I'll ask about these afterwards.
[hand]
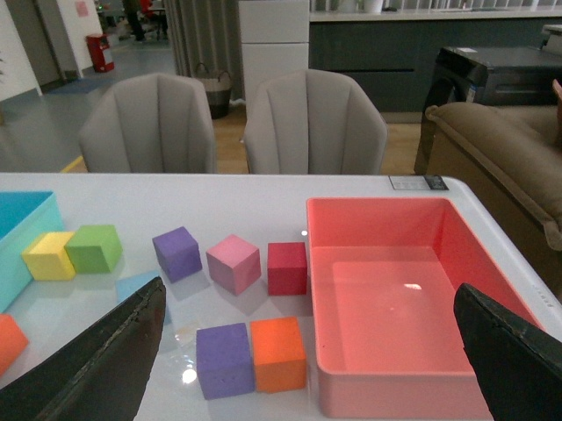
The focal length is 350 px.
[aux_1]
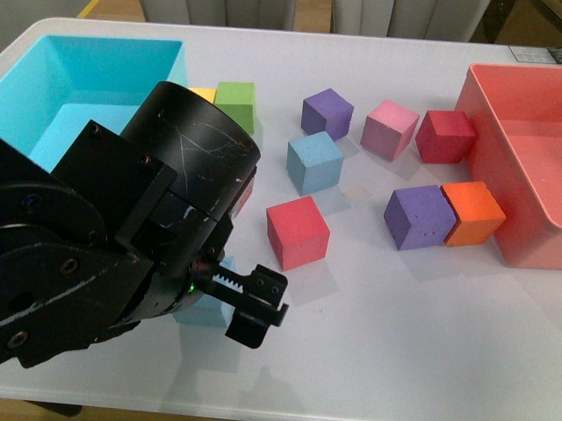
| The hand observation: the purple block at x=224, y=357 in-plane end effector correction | 73 mm left; 271 mm down |
